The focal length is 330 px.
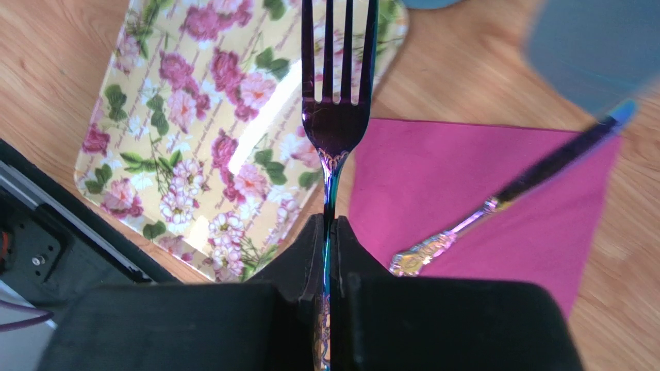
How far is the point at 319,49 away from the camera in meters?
0.273

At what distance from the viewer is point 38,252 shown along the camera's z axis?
1.209ft

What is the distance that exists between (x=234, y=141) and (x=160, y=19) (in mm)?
125

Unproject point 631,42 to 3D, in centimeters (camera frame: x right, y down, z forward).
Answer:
(22.0, -10.2, 23.7)

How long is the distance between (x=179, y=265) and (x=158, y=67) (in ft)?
0.654

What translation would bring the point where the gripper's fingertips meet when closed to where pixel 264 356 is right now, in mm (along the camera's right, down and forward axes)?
(-6, 0, -116)

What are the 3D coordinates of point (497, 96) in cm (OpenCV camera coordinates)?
(13.6, -6.9, 26.1)

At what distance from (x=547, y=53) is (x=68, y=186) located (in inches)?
18.41

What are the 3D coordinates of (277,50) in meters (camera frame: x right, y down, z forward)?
(-0.041, -0.113, 0.279)

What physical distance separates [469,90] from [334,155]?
18.2 cm

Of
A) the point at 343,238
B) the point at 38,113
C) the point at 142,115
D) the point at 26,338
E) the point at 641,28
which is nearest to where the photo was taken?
the point at 343,238

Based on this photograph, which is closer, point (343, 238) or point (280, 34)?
point (343, 238)

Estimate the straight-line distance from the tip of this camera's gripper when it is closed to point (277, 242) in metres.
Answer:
0.179

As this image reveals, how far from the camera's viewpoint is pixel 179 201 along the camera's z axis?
0.329 meters

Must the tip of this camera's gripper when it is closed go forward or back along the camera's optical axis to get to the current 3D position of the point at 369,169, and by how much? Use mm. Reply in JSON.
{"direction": "forward", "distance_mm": 140}

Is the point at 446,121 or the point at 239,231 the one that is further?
the point at 239,231

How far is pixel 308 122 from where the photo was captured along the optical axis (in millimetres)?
133

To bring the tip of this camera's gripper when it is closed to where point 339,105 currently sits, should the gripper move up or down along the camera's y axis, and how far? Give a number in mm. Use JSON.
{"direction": "up", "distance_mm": 48}

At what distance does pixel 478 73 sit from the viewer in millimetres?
260

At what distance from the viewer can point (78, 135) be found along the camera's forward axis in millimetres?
339

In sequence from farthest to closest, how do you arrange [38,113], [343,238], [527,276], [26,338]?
[26,338] > [38,113] > [527,276] > [343,238]

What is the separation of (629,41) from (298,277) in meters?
0.301

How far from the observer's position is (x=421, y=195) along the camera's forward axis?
0.286 metres

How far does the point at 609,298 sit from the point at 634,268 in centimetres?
3.2

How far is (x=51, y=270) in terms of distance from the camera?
0.375 m

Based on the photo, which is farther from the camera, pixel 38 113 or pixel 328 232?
pixel 38 113

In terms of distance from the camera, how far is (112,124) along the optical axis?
325 millimetres
